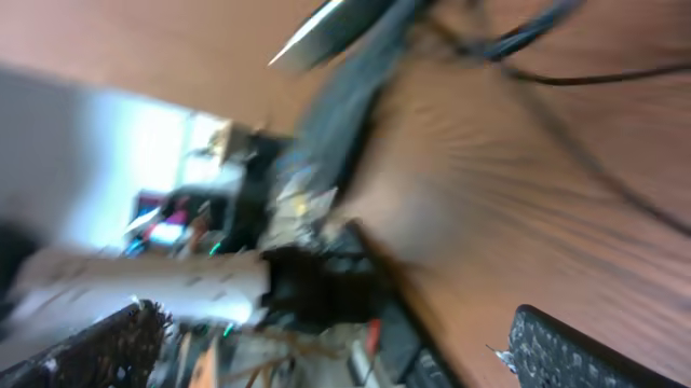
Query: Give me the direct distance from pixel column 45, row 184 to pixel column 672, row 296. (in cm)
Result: ~440.1 centimeters
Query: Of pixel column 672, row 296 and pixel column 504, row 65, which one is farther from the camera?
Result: pixel column 504, row 65
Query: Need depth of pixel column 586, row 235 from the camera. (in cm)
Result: ~24.7 centimeters
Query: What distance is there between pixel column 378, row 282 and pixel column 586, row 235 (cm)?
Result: ~23.3 centimeters
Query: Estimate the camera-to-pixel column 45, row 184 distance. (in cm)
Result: ~336.1 centimeters
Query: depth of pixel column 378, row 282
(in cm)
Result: ~42.3 centimeters
